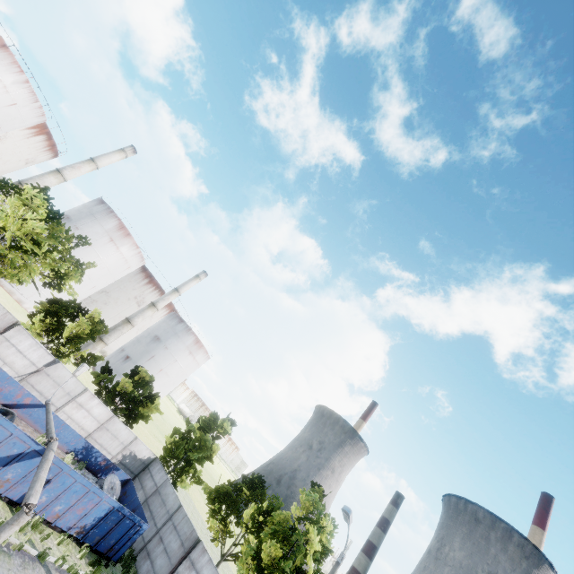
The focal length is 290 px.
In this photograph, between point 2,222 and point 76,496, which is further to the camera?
point 2,222

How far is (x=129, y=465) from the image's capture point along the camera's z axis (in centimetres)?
2280

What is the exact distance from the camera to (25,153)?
7275 cm

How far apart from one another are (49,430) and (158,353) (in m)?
42.0

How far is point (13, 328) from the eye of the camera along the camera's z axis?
16797 millimetres

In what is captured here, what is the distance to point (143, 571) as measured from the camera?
57.5 feet

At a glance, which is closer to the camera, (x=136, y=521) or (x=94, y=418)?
(x=136, y=521)

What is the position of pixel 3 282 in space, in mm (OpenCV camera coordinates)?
(-37430, -650, 37844)

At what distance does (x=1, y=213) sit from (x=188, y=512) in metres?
41.5

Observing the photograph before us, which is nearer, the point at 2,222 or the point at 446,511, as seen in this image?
the point at 2,222

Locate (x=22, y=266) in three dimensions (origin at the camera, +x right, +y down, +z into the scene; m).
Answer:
(-17.39, -1.33, 18.89)

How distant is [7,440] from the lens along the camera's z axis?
12.1m

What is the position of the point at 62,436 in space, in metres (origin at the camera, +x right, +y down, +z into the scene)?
(-13.32, 8.85, 17.02)

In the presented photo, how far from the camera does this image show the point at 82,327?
67.4 ft

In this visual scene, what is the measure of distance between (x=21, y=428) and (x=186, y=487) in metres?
15.1

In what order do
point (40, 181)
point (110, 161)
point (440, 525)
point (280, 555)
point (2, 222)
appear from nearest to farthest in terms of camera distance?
1. point (280, 555)
2. point (2, 222)
3. point (40, 181)
4. point (110, 161)
5. point (440, 525)

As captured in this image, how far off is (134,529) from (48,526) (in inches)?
177

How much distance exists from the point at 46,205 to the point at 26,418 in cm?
1306

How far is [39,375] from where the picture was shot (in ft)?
59.4

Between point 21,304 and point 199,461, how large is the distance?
34117mm

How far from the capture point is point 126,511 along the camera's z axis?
626 inches

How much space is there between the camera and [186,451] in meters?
27.4

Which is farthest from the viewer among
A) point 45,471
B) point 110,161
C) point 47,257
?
point 110,161
